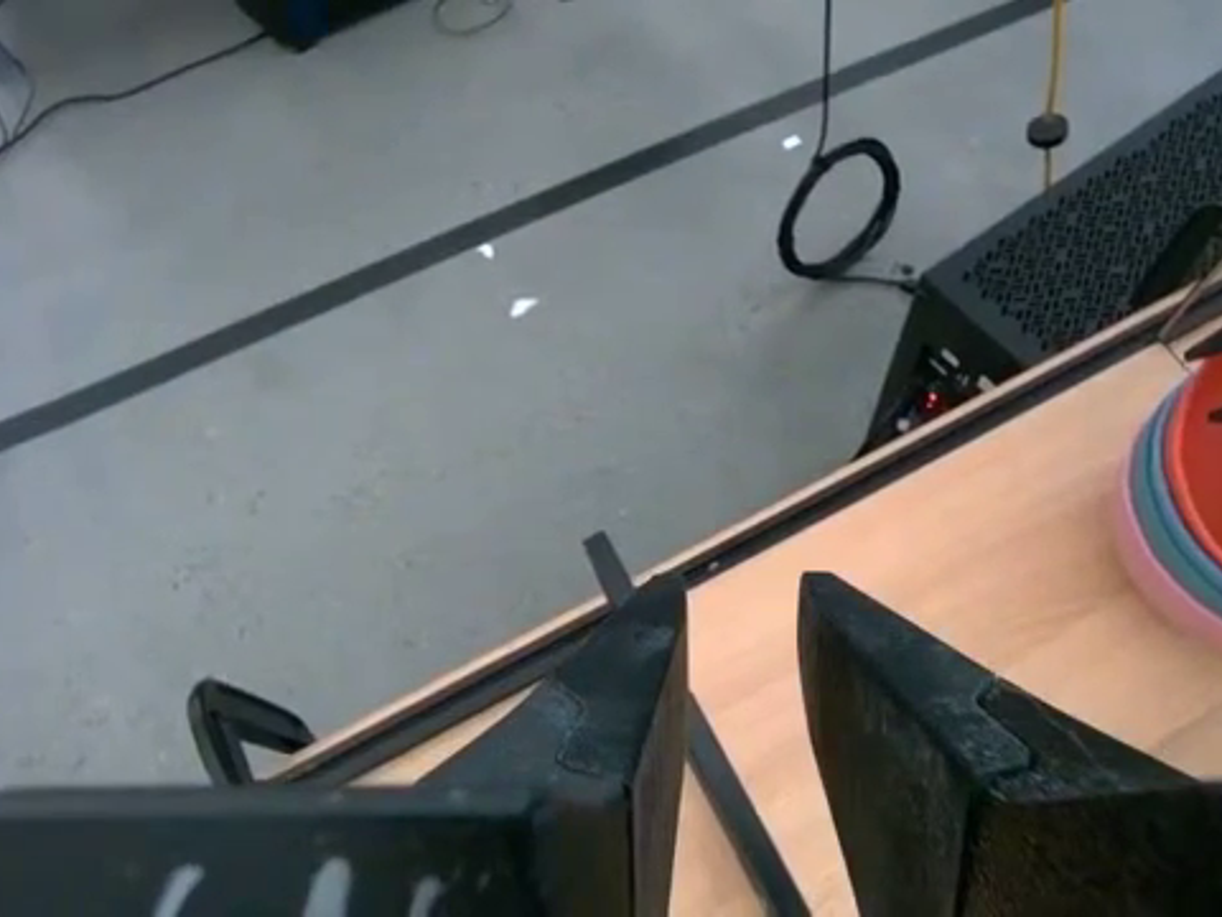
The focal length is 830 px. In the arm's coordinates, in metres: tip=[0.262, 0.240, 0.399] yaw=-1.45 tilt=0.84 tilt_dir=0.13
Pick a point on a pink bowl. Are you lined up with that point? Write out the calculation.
Pink bowl: at (1177, 599)
Spot straight below the gripper: (710, 836)
Offset right in the picture: about 0.236 m
Offset up in the picture: about 0.101 m
Picture right, in the arm's axes = (cos(yaw), sin(yaw)) = (cos(-1.45), sin(-1.45)) = (0.121, -0.993)
Picture up, in the arm's axes = (-sin(yaw), cos(yaw)) = (0.993, 0.121)
Move = offset right * picture right + offset up * picture up = 0.236 * (0.121, -0.993) + 0.101 * (0.993, 0.121) = (0.129, -0.222) m
New position = tip + move = (0.262, 0.240) + (0.129, -0.222) = (0.391, 0.018) m
Length of the move = sqrt(0.129^2 + (-0.222)^2) = 0.257 m
Lined up (within 0.02 m)? 0.257 >= 0.02, so no
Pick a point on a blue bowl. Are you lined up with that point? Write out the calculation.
Blue bowl: at (1172, 520)
Spot straight below the gripper: (710, 836)
Offset right in the picture: about 0.220 m
Offset up in the picture: about 0.126 m
Picture right, in the arm's axes = (cos(yaw), sin(yaw)) = (cos(-1.45), sin(-1.45)) = (0.121, -0.993)
Picture up, in the arm's axes = (-sin(yaw), cos(yaw)) = (0.993, 0.121)
Move = offset right * picture right + offset up * picture up = 0.220 * (0.121, -0.993) + 0.126 * (0.993, 0.121) = (0.152, -0.203) m
New position = tip + move = (0.262, 0.240) + (0.152, -0.203) = (0.414, 0.037) m
Length of the move = sqrt(0.152^2 + (-0.203)^2) = 0.254 m
Lined up (within 0.02 m)? 0.254 >= 0.02, so no
